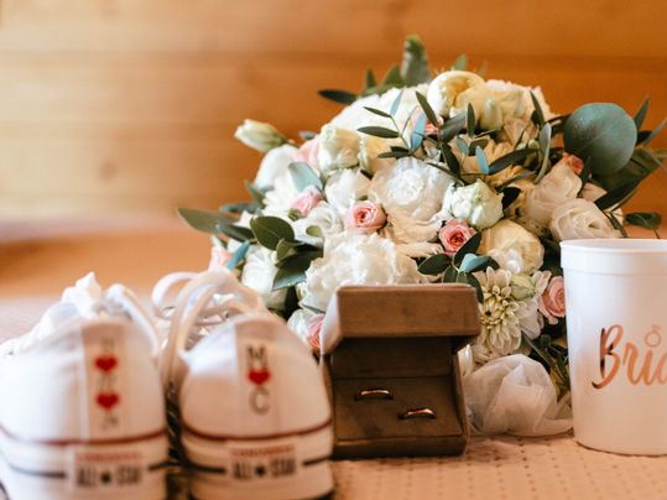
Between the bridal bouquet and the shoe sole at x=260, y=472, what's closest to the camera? The shoe sole.
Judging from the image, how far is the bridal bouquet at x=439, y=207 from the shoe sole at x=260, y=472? Approx. 11.1 inches.
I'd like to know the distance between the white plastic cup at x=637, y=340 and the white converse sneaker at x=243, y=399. Approx. 9.4 inches.
